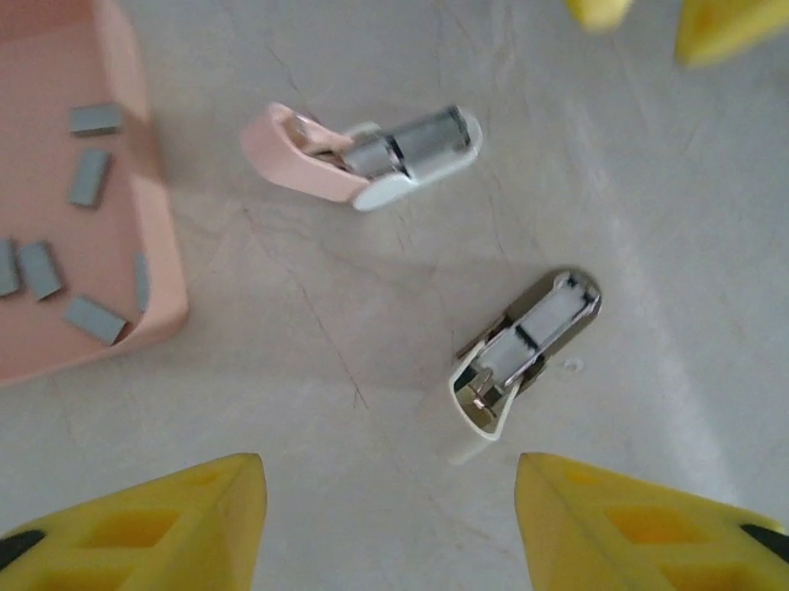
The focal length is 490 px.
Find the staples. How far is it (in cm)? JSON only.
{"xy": [94, 120], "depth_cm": 22.6}
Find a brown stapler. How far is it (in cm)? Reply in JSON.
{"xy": [524, 346], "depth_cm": 19.1}
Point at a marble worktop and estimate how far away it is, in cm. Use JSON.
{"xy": [310, 408], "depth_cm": 20.8}
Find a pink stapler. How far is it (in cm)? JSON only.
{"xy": [359, 153], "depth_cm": 20.1}
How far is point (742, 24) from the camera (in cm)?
10.5
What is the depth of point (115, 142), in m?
0.229
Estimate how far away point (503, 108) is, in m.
0.223
